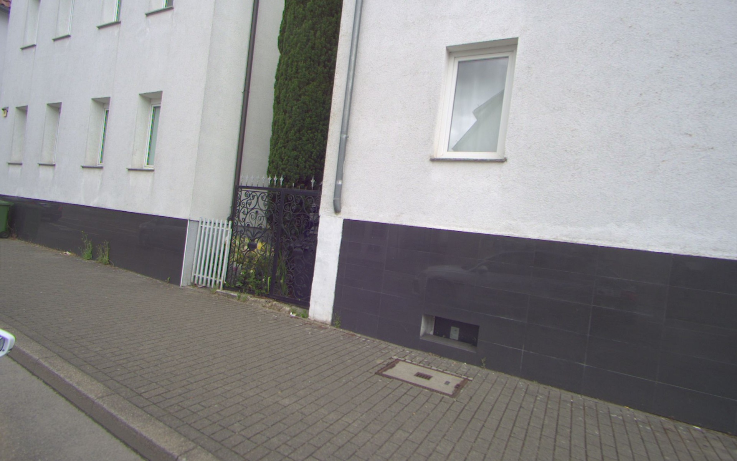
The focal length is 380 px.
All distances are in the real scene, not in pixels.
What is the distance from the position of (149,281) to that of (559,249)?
22.0 feet

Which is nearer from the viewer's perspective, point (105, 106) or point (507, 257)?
point (507, 257)

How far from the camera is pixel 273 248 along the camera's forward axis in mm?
7335

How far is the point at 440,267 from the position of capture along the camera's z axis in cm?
463

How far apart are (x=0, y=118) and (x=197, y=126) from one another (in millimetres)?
8497

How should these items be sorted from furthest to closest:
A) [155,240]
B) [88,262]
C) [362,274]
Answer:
[88,262], [155,240], [362,274]

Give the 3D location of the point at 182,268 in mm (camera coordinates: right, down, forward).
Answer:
(-3306, 471, 6689)

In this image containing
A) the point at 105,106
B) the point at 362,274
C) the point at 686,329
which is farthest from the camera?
the point at 105,106

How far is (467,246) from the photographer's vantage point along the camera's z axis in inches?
177

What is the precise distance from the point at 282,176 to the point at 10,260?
577 centimetres

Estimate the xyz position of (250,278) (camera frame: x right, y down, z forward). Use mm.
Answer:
(-2033, 612, 6419)

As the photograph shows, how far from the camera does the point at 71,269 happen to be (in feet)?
23.4

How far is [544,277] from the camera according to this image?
13.5ft

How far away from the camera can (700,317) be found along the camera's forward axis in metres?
3.50

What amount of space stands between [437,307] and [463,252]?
719mm

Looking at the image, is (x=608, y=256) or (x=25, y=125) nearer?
(x=608, y=256)

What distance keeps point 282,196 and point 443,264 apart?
309 cm

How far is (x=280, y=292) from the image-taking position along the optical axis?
639cm

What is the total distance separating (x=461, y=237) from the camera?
4.55 meters

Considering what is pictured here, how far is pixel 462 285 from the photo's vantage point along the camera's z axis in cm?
453

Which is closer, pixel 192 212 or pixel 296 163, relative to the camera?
pixel 296 163

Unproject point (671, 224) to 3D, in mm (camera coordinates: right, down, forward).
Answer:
(2917, -151, 3672)

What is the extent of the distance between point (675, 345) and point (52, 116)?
13131mm
